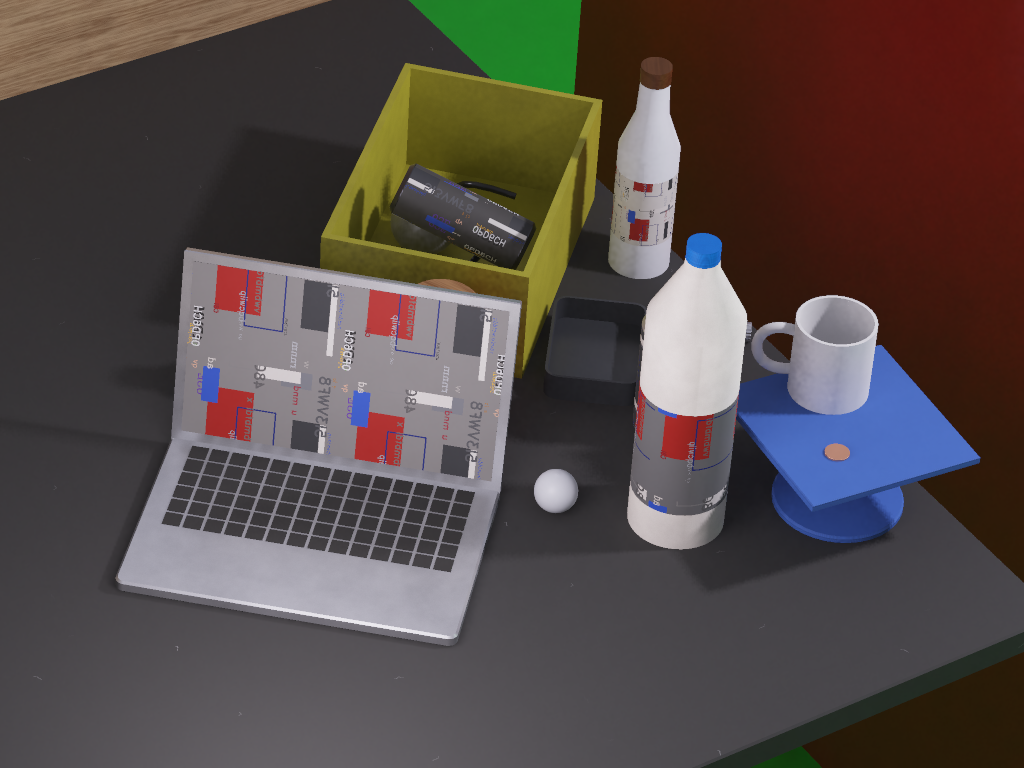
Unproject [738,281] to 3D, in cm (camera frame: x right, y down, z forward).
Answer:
(24.7, -11.2, 443.6)

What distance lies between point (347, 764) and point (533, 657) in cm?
21.1

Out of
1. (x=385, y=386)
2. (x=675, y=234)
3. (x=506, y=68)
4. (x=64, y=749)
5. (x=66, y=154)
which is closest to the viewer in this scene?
(x=64, y=749)

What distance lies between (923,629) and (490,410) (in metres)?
0.433

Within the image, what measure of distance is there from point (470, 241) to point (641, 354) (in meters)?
0.227

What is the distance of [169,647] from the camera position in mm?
3510

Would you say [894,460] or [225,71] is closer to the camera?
[894,460]

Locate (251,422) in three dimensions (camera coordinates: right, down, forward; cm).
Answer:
(-23.7, 3.5, 369.0)

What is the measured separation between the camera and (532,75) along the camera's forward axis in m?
5.649

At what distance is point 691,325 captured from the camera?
3497mm

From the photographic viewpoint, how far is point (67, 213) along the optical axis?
3.986 m

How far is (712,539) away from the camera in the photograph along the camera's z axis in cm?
365.8

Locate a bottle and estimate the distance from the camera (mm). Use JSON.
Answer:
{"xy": [646, 179], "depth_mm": 3878}

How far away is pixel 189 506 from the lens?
3.637m

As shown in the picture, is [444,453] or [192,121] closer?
[444,453]

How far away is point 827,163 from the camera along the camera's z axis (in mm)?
4207

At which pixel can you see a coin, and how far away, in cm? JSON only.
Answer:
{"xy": [837, 452], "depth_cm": 361.6}

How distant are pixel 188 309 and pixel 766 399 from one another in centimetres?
52.8

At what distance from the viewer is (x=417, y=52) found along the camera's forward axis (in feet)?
13.895
